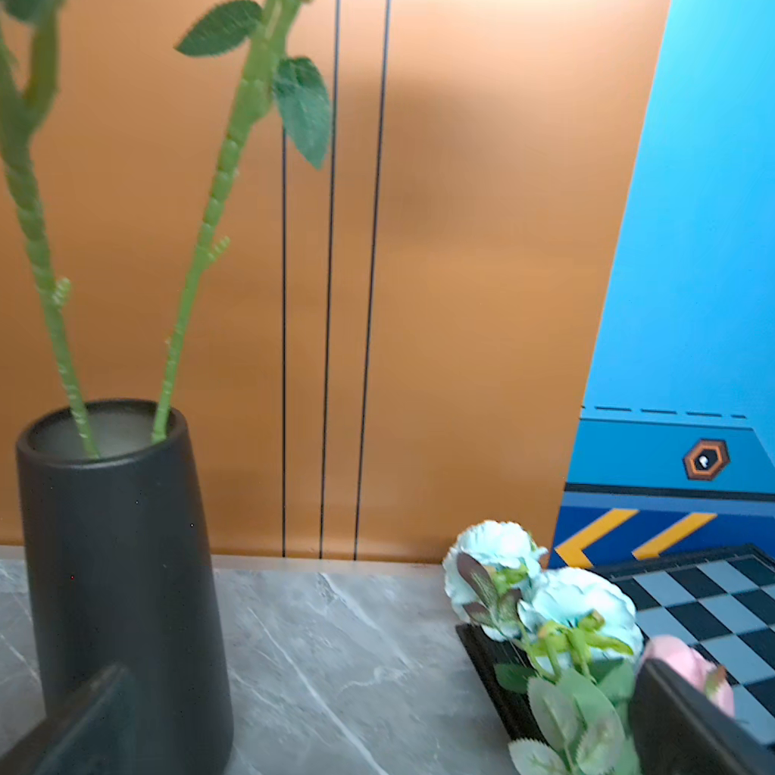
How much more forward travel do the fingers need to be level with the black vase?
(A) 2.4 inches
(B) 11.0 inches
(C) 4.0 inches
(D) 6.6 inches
C
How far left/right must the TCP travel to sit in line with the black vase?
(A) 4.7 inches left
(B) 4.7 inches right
A
